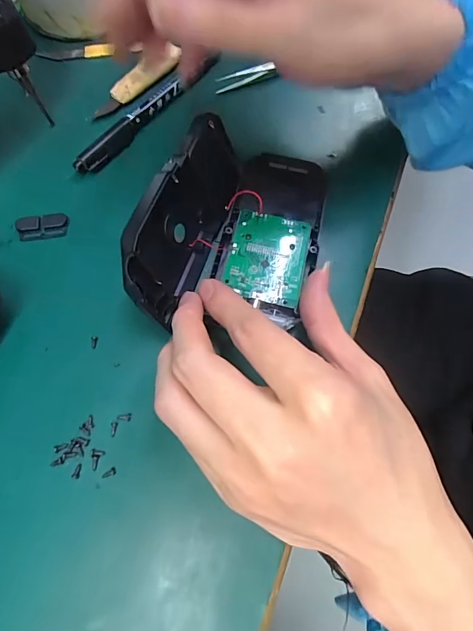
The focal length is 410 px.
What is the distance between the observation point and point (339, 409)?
5.97 inches

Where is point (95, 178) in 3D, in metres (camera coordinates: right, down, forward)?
(-0.090, -0.088, 0.256)

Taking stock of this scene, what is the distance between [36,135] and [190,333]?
19.1 centimetres

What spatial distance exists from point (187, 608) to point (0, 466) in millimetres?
109

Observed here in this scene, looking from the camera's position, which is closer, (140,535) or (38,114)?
(140,535)

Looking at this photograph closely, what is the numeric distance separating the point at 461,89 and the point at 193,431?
0.700ft

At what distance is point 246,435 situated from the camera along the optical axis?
0.162 m

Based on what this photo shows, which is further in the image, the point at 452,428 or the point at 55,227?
the point at 452,428

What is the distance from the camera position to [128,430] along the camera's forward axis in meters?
0.213

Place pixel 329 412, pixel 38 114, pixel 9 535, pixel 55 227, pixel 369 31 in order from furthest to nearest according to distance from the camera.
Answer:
pixel 38 114 > pixel 55 227 > pixel 9 535 > pixel 369 31 > pixel 329 412

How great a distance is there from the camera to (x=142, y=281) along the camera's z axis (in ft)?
0.669

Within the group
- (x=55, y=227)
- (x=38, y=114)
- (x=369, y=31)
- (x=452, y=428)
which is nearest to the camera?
(x=369, y=31)

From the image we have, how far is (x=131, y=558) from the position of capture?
7.74 inches

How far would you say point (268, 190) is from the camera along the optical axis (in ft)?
0.843

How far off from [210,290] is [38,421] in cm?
10.9

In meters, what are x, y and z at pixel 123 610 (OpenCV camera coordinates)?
(-0.049, 0.128, 0.190)

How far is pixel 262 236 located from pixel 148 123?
0.372 feet

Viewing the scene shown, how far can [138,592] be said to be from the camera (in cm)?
19.3

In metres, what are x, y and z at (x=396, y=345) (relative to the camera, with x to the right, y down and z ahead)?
(0.148, 0.027, 0.388)

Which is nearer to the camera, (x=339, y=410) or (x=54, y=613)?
(x=339, y=410)

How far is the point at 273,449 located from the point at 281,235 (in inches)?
5.12

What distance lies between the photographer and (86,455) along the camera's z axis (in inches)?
8.18

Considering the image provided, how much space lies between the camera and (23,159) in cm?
26.3
